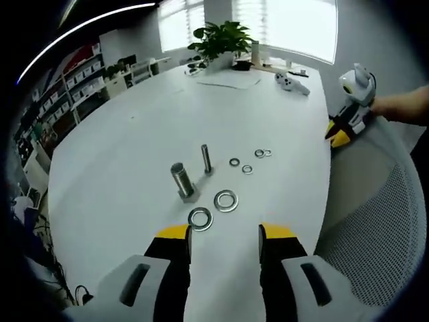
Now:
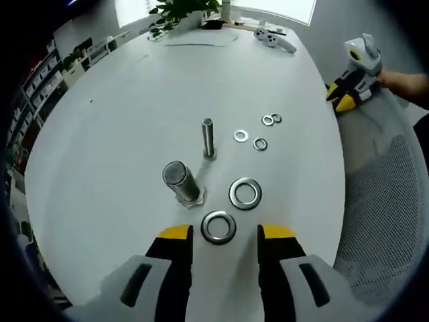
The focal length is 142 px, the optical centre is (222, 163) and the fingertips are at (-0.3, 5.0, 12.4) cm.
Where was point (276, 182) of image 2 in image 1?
[253, 197]
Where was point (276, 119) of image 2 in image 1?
[267, 153]
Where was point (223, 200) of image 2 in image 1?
[209, 201]
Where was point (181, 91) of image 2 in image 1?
[202, 125]
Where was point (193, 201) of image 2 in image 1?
[188, 198]
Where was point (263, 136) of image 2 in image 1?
[253, 164]
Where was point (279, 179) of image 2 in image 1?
[256, 196]
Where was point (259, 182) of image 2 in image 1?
[238, 195]
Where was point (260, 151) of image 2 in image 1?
[247, 174]
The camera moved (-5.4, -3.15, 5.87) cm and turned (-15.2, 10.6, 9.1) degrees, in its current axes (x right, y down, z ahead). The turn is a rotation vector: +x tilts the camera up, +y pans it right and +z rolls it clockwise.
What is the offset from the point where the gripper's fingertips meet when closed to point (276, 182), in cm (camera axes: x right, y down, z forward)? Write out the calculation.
Same point in image 1: (253, 197)
Lens distortion: small
Without the rotation = (253, 197) rotated by (15.2, -10.6, -9.1) degrees = (228, 155)
Disparity in x = 228 - 276 = -48 px
Pixels from centre = 228 - 222 = 6 px
Depth = (focal length * move right - pixels from centre * move ahead) / disparity = (142 * (-5.4) - 6 * 5.87) / (-48) = (-766.8 - 35.22) / (-48) = -802.02 / (-48) = 16.7 cm
Right of the camera ≈ 6.7 cm
Down from the camera ≈ 2.3 cm
From the fingertips = (right, down, depth) - fingertips = (6.7, 2.3, 16.7) - (-0.3, 5.0, 12.4) = (7.0, -2.7, 4.3) cm
If I closed now, would that point be between the fingertips? no
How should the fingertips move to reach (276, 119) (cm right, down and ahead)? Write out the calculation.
Same point in image 1: (267, 153)
Lens distortion: too large to triangulate
Estimated depth ≈ 20.2 cm
Right of the camera ≈ 8.4 cm
Down from the camera ≈ -6.9 cm
From the fingertips = (right, down, depth) - fingertips = (8.4, -6.9, 20.2) - (-0.3, 5.0, 12.4) = (8.7, -11.9, 7.8) cm
If I closed now, would that point be between the fingertips? no
